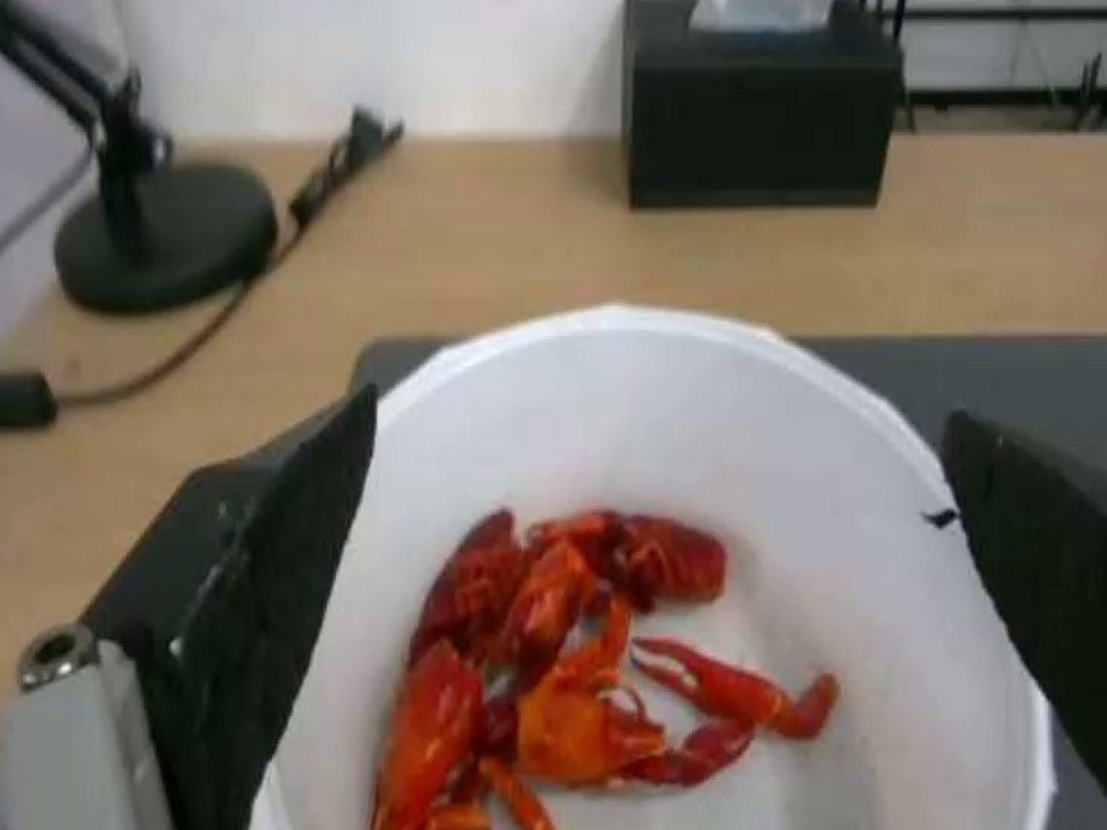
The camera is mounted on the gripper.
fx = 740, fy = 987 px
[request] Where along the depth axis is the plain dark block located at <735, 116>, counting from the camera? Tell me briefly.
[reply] Looks like 55 cm.
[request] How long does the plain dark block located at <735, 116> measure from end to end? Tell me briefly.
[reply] Around 20 cm, longest side.
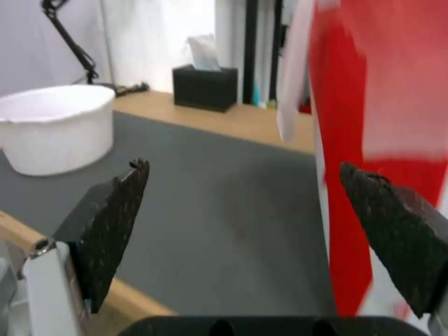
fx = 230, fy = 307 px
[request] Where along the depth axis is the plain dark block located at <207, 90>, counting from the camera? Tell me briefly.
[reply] Looks like 75 cm.
